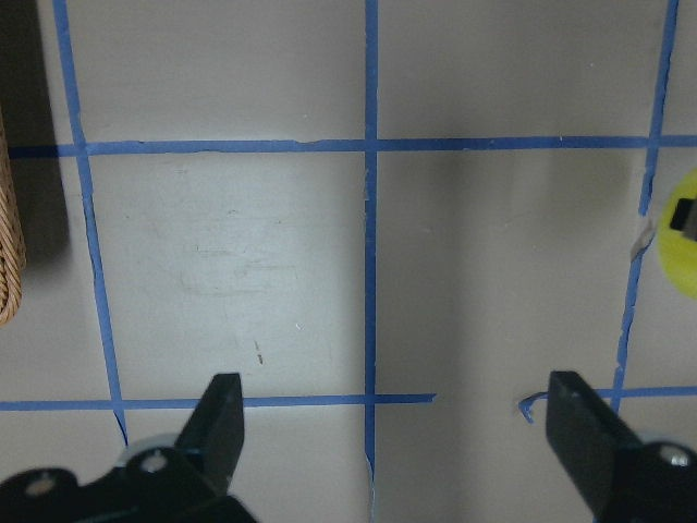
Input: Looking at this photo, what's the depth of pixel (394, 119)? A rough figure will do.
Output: 41 centimeters
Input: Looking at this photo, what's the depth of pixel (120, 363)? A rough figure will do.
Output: 47 centimeters
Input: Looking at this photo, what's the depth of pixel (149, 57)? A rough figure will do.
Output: 40 centimeters
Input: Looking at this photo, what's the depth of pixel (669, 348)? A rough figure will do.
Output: 48 centimeters
